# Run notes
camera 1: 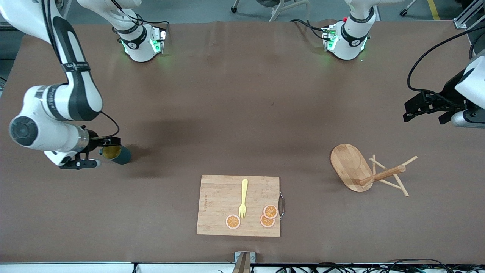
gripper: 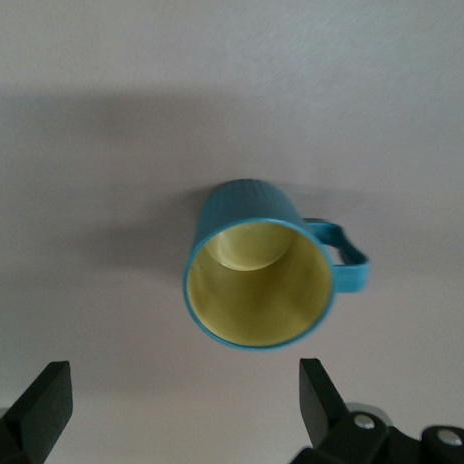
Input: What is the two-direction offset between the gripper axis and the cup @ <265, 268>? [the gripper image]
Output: 5.4cm right, 1.1cm up
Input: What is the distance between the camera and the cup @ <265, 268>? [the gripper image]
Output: 29.9cm
